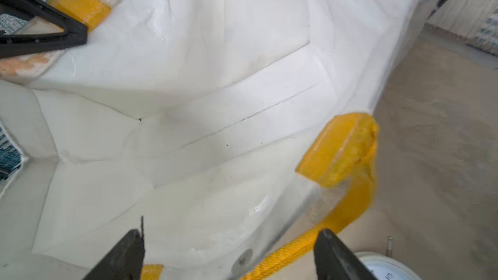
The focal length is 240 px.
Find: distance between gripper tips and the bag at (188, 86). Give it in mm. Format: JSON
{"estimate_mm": 238}

